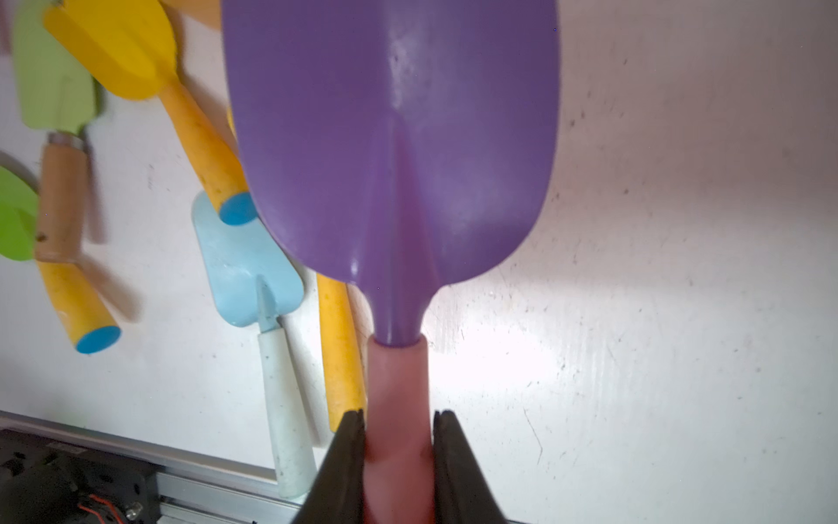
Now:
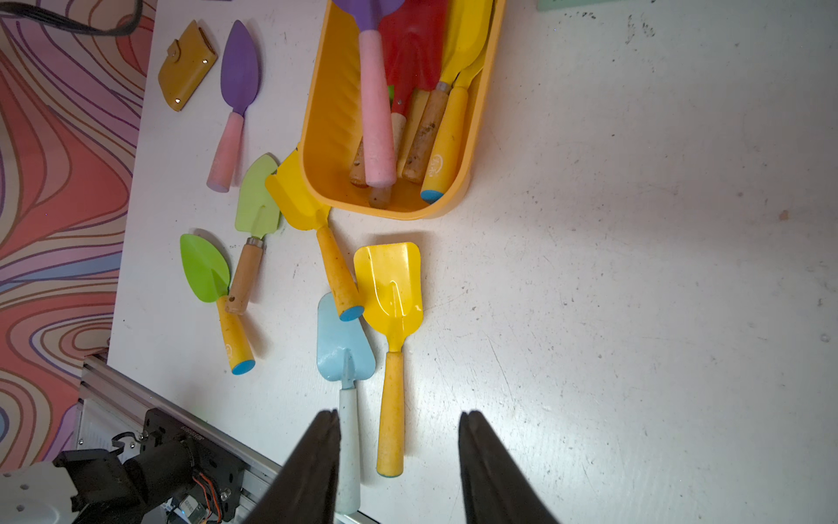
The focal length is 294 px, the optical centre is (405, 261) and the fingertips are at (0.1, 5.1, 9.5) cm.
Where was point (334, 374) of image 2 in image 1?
[245, 316]
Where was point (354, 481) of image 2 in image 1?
[302, 451]
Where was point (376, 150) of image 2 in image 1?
out of view
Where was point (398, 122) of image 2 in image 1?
out of view
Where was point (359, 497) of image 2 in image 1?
[315, 467]
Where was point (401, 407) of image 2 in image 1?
[351, 334]
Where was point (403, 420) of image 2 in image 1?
[357, 353]
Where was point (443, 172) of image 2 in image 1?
out of view
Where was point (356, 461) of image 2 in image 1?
[302, 423]
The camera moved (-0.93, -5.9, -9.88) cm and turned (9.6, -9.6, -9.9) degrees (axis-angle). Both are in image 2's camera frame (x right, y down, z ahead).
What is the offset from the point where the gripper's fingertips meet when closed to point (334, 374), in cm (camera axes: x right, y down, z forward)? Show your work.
In image 1: (245, 316)
Lens distortion: small
Without the rotation = (245, 316) rotated by (-9.6, 9.6, 9.9) degrees = (289, 339)
Disparity in x = 289 - 334 = -45 px
Pixels from centre = 289 - 405 = -116 px
Depth = (focal length * move right - pixels from centre * move ahead) / disparity = (294 * (-0.93) - (-116) * (-9.88)) / (-45) = (-273.42 - 1146.08) / (-45) = -1419.5 / (-45) = 31.5 cm
Right of the camera ~ -7.7 cm
Down from the camera ~ 11.3 cm
Offset = (right, down, depth) - fingertips = (-7.7, 11.3, 31.5) - (0.1, 5.1, 9.5) = (-7.8, 6.2, 22.0) cm
Would the fingertips close on that exact spot? no
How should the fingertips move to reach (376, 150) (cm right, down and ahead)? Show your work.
In image 1: out of view, so can't triangulate
Estimated depth ~ 22.8 cm
Right of the camera ~ -2.3 cm
Down from the camera ~ -8.0 cm
Offset = (right, down, depth) - fingertips = (-2.3, -8.0, 22.8) - (0.1, 5.1, 9.5) = (-2.4, -13.1, 13.3) cm
Would the fingertips close on that exact spot? no
